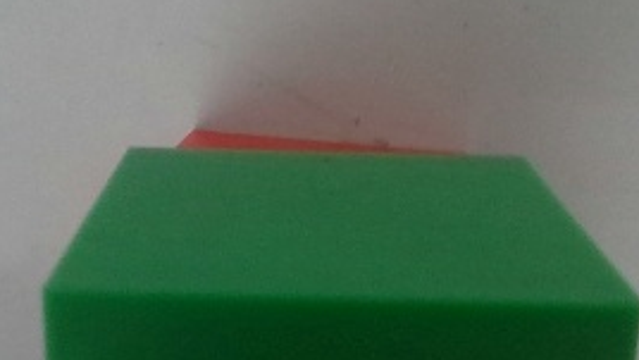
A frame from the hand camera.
**Estimate the camera's range to the surface at (17, 10). I need it in m.**
0.199

**Please give distance of the surface at (17, 10) from the surface at (416, 115). I need it in m.**
0.076

**From the camera's point of view, is the surface at (261, 3) more than 0.1 metres away? (yes/no)**
Yes.

**How far does the camera sit from the surface at (63, 263)? I need it in m.**
0.108

**Which one is closer up, the surface at (356, 91) or the surface at (442, 294)?**
surface at (442, 294)

